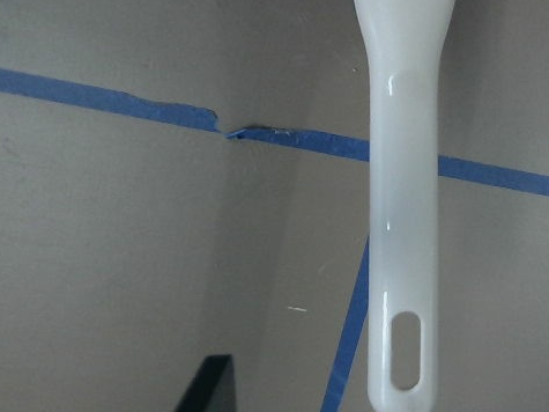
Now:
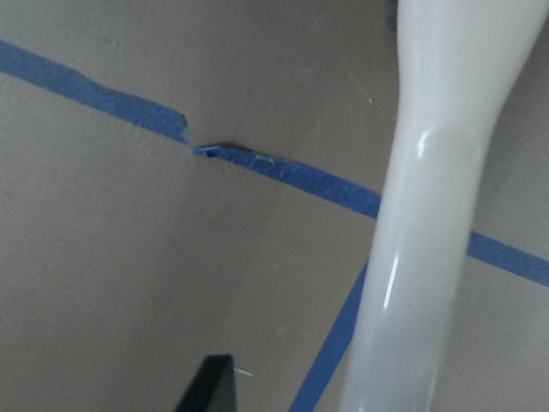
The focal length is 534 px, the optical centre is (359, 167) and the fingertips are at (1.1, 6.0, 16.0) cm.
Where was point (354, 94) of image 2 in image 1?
[340, 67]
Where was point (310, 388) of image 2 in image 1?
[355, 313]
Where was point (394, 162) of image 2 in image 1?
[375, 109]
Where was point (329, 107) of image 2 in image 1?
[323, 81]
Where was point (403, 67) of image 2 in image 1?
[365, 36]
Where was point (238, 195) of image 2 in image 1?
[267, 165]
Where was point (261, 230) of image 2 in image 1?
[291, 190]
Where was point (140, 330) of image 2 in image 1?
[212, 289]
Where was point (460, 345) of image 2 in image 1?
[468, 255]
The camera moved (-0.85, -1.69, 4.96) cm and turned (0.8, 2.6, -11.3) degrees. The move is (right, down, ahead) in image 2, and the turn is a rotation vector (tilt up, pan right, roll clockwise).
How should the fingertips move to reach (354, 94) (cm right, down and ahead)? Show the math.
Match in image 1: (340, 67)
Lens distortion: small
With the camera's turn undone = (340, 67) rotated by (-0.8, -2.6, 11.3) degrees = (335, 70)
Shift in y = 70 − 94 = -24 px
Pixels from centre = 70 − 167 = -97 px
Depth = (focal length × move down − pixels from centre × move ahead) ÷ shift = (534 × (-1.69) − (-97) × 4.96) ÷ (-24) = (-902.46 − (-481.12)) ÷ (-24) = -421.34 ÷ (-24) = 17.6 cm
Right of the camera = (x − centre x) × depth ÷ focal length = (354 − 359) × 17.6 ÷ 534 = -0.2 cm
Down from the camera = (y − centre y) × depth ÷ focal length = (94 − 167) × 17.6 ÷ 534 = -2.4 cm
Offset = (right, down, depth) − fingertips = (-0.2, -2.4, 17.6) − (1.1, 6.0, 16.0) = (-1.3, -8.4, 1.6) cm
Would closing now pinch that exact spot? no
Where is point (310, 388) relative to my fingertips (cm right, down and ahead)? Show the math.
Match in image 1: (355, 313)
Lens distortion: small
With the camera's turn undone = (355, 313) rotated by (-0.8, -2.6, 11.3) degrees = (301, 315)
Shift in y = 315 − 388 = -73 px
Pixels from centre = 315 − 167 = 148 px
Depth = (focal length × move down − pixels from centre × move ahead) ÷ shift = (534 × (-1.69) − 148 × 4.96) ÷ (-73) = (-902.46 − 734.08) ÷ (-73) = -1636.54 ÷ (-73) = 22.4 cm
Right of the camera = (x − centre x) × depth ÷ focal length = (310 − 359) × 22.4 ÷ 534 = -2.1 cm
Down from the camera = (y − centre y) × depth ÷ focal length = (388 − 167) × 22.4 ÷ 534 = 9.3 cm
Offset = (right, down, depth) − fingertips = (-2.1, 9.3, 22.4) − (1.1, 6.0, 16.0) = (-3.2, 3.3, 6.4) cm
Would closing now pinch that exact spot? no
